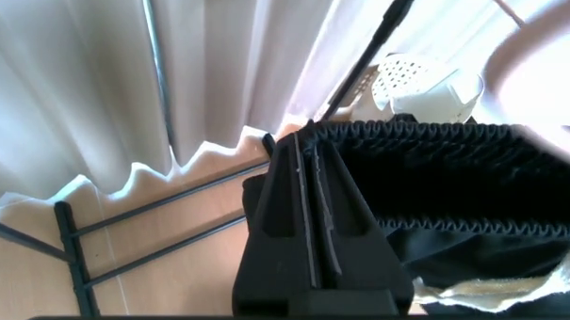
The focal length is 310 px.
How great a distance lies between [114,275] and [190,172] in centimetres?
41.1

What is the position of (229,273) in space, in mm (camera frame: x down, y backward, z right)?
(380, -1021, -187)

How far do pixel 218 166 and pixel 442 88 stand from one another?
999 millimetres

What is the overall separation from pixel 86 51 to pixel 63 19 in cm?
8.7

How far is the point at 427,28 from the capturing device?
3.588 feet

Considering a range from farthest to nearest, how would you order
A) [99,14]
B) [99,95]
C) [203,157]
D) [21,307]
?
[203,157] > [21,307] > [99,95] > [99,14]

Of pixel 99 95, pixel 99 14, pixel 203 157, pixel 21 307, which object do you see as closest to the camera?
pixel 99 14

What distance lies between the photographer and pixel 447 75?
1.287m

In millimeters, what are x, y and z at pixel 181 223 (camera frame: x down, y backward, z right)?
(220, -1050, -359)

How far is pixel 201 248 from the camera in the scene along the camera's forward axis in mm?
1030

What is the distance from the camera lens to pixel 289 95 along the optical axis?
101.7 centimetres

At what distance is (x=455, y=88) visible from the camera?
1270 mm

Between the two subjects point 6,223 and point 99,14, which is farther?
point 6,223

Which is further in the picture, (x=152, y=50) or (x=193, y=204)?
(x=193, y=204)

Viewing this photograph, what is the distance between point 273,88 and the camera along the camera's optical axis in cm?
100.0

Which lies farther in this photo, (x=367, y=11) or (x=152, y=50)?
(x=367, y=11)

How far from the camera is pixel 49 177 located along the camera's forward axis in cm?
90.2

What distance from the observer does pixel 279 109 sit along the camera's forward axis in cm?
109.9

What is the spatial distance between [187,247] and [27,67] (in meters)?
0.684

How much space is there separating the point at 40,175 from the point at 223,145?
0.574 meters

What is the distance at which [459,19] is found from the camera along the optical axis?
3.654 feet

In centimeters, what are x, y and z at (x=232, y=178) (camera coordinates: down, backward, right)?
(7.0, -117.1, -20.4)

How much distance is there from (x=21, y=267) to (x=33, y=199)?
0.206 metres
